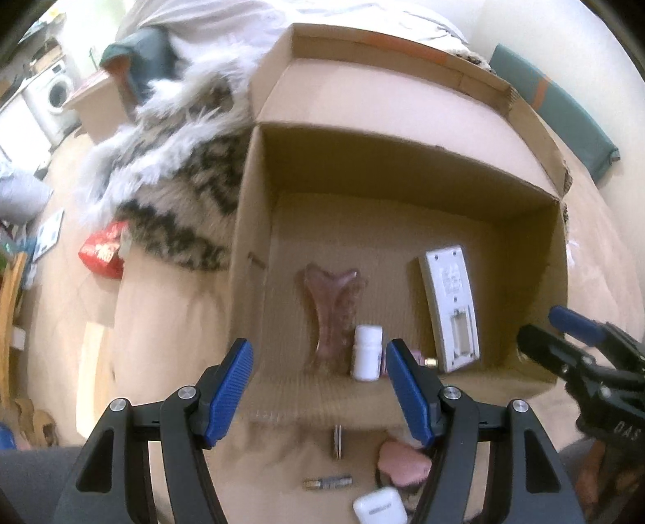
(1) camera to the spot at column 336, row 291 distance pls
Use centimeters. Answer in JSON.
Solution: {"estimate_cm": 22}
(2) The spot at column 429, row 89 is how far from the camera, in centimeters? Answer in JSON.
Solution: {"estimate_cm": 21}
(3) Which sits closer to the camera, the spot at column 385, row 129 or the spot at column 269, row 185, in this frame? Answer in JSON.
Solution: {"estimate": "spot at column 385, row 129"}
